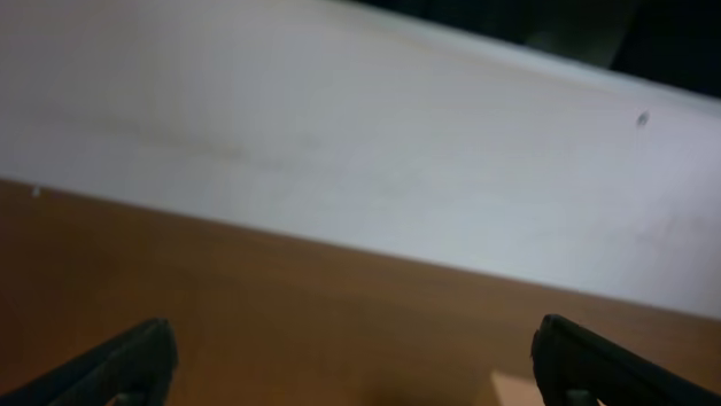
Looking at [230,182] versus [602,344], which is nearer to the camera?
[602,344]

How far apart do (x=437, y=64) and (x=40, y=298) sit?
1.914 feet

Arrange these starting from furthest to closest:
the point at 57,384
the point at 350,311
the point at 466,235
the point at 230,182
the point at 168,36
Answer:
the point at 466,235, the point at 230,182, the point at 168,36, the point at 350,311, the point at 57,384

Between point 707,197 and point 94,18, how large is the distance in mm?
1047

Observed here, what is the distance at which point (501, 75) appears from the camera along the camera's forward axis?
1.898 ft

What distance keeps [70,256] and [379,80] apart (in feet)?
1.590

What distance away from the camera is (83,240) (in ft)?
1.655

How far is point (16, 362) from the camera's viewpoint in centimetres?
32.0

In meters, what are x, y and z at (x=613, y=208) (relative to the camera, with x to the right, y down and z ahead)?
(0.456, 0.009, 0.667)

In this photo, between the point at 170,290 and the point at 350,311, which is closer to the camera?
the point at 170,290

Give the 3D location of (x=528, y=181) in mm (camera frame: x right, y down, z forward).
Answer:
(290, -37, 643)

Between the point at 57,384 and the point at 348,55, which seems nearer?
the point at 57,384

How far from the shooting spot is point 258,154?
607 mm

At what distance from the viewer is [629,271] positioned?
28.18 inches

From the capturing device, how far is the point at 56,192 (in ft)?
1.999

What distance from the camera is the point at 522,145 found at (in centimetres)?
61.9

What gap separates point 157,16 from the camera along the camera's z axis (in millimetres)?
530

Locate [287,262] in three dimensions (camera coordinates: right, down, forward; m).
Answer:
(-0.114, 0.092, 0.580)

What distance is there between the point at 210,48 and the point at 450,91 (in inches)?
14.49

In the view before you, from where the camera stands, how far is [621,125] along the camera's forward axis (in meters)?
0.614

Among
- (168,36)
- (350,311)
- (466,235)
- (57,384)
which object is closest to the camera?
(57,384)

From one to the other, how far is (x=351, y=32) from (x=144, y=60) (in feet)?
1.022
